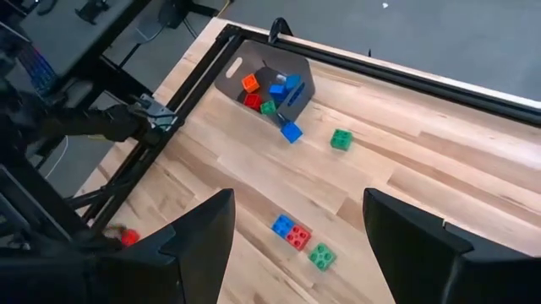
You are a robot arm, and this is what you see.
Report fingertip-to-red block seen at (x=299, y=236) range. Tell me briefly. About 38.8 centimetres.
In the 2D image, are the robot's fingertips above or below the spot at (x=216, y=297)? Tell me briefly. In the 2D image, the robot's fingertips are above the spot at (x=216, y=297).
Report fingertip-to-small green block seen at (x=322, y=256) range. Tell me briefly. About 37.1 centimetres.
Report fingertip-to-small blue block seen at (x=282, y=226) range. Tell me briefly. About 39.7 centimetres.
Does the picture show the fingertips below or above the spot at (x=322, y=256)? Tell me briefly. The fingertips appear above the spot at (x=322, y=256) in the picture.
